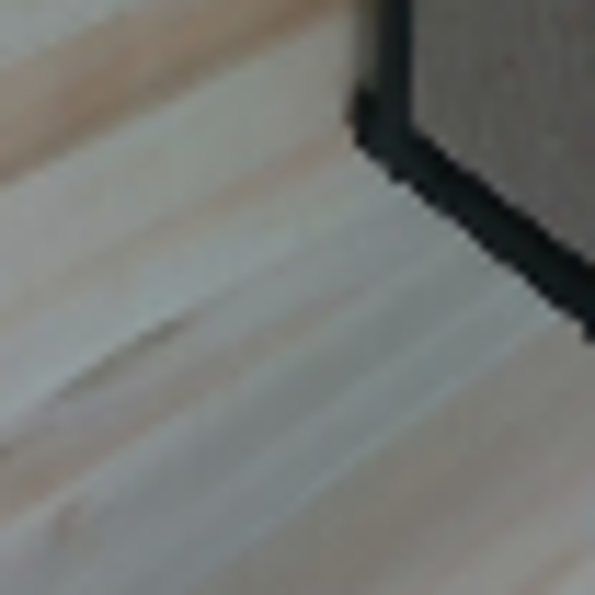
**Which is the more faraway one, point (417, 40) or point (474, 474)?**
point (474, 474)

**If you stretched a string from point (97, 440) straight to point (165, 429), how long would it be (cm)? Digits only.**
3.5

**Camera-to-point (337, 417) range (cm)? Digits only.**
66.3

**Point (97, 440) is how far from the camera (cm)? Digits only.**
56.8

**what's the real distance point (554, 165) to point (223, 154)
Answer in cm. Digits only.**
13.0

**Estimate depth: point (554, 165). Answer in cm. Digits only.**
52.9

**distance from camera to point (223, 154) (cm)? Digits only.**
56.7

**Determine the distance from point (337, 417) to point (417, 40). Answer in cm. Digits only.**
15.3

